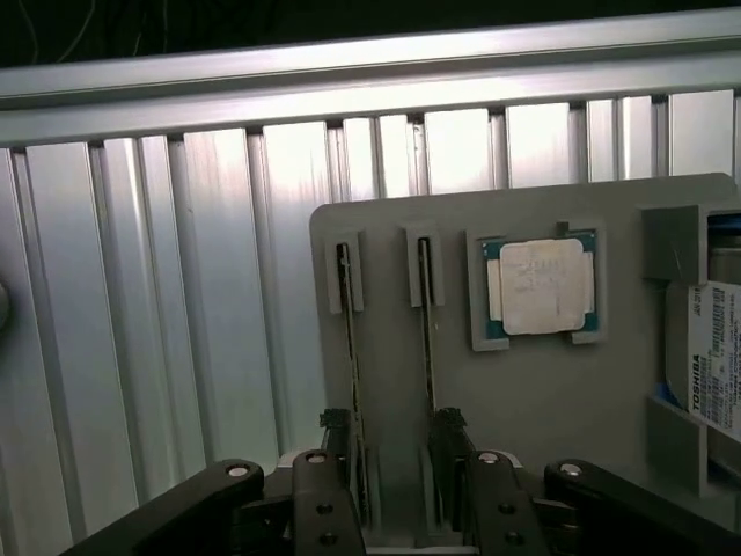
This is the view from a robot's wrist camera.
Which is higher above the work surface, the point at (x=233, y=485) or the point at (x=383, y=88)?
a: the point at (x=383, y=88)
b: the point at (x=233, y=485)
b: the point at (x=233, y=485)
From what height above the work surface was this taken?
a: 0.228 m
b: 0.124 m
a: 0.228 m
